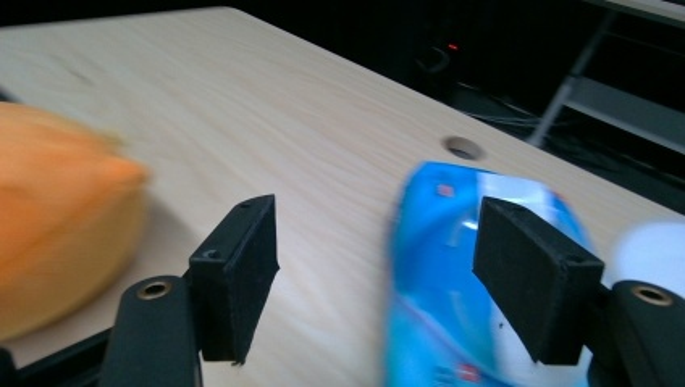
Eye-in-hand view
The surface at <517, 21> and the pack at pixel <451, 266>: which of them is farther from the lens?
The surface at <517, 21>
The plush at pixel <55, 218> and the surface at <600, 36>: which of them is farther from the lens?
The surface at <600, 36>
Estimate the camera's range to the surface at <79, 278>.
0.18 meters
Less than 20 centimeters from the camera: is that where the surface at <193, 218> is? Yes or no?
No
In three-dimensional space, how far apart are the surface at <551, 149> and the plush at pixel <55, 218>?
2.21 meters
